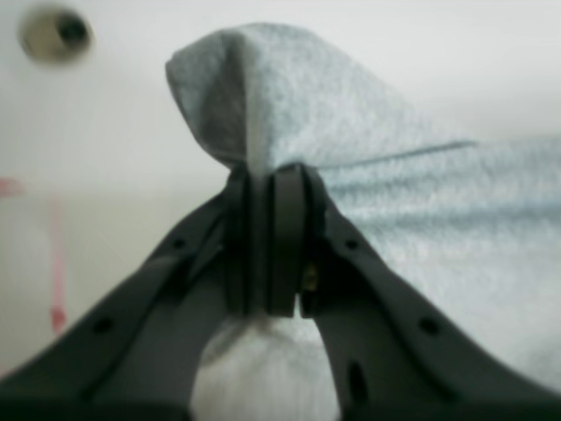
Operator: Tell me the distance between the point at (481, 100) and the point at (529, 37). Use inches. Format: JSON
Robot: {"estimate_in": 4.9}
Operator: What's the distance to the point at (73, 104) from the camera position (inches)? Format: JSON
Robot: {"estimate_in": 13.5}
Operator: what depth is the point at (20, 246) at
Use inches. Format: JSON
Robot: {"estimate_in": 11.8}
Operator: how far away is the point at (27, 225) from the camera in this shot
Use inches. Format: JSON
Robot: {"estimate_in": 12.0}
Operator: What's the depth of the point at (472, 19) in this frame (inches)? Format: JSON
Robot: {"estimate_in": 17.2}
